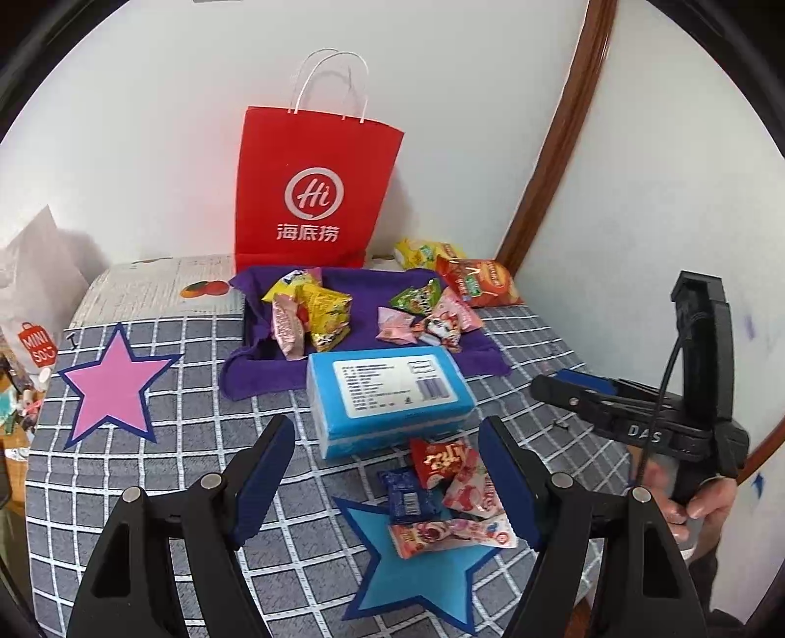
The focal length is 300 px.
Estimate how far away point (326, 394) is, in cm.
25.6
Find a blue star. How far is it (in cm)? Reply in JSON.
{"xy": [434, 581], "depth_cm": 19.4}
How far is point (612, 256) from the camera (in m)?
0.542
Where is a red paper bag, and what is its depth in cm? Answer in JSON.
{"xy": [314, 173], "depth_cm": 36.3}
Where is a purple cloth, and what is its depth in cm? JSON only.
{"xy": [257, 368], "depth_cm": 28.6}
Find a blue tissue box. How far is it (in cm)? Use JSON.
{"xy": [372, 399], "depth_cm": 26.6}
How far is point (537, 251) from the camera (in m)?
0.735
